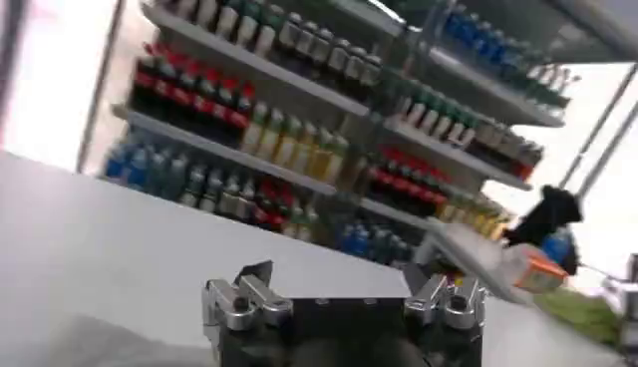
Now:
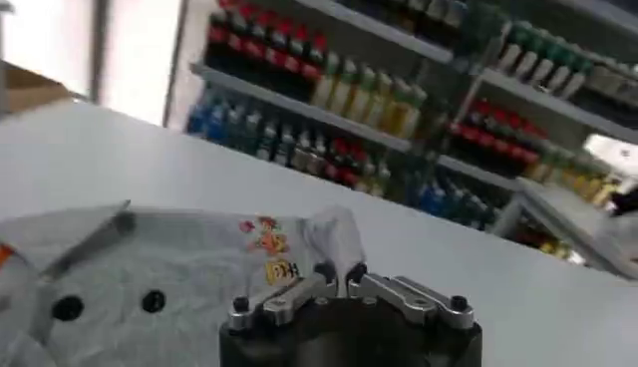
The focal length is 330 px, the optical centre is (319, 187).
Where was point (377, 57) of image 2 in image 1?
[302, 108]
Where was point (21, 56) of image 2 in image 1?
out of view
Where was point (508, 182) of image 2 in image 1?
[422, 221]
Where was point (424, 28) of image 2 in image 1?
[343, 86]
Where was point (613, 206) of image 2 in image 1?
[505, 241]
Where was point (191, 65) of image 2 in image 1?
[114, 107]
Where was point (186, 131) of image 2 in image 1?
[104, 175]
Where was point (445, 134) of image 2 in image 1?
[365, 179]
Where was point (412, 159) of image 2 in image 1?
[337, 202]
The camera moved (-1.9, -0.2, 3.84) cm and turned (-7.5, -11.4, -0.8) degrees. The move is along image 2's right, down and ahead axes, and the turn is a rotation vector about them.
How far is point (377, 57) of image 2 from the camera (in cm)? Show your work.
Same point in image 1: (302, 108)
Lens distortion: small
Corrected for the turn = (302, 108) rotated by (7.5, 11.4, 0.8) degrees = (370, 60)
Shift in x = 370 − 377 = -7 px, too small to triangulate
Depth ≈ 148.7 cm
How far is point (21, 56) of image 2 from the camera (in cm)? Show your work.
Same point in image 1: out of view, so can't triangulate
Depth ≈ 176.4 cm
